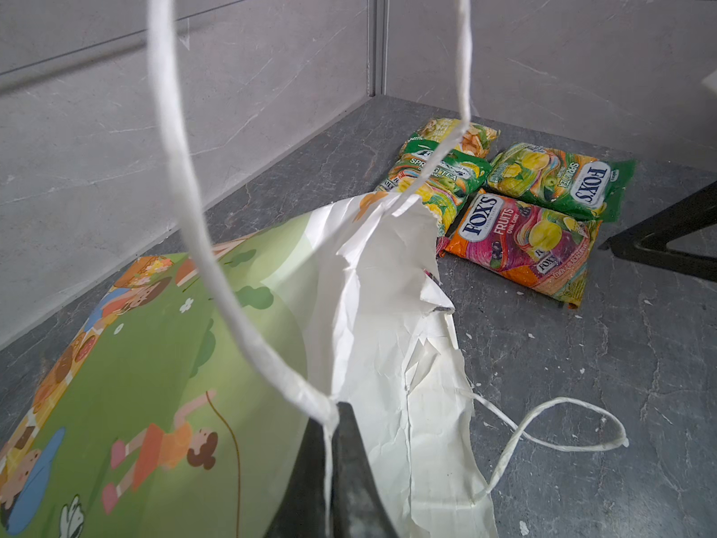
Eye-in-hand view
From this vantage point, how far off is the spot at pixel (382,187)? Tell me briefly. The camera is 43.3 cm from the spot at pixel (382,187).
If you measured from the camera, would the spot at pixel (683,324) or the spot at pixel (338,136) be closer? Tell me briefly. That's the spot at pixel (683,324).
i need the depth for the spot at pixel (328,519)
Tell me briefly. Depth: 6.6 cm.
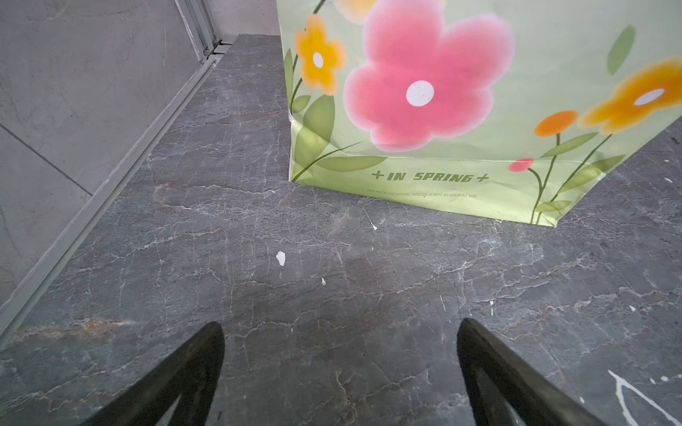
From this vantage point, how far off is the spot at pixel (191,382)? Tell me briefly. The camera is 7.9 cm from the spot at pixel (191,382).
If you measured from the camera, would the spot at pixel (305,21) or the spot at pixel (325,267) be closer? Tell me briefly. That's the spot at pixel (305,21).
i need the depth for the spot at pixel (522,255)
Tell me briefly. Depth: 17.1 cm.
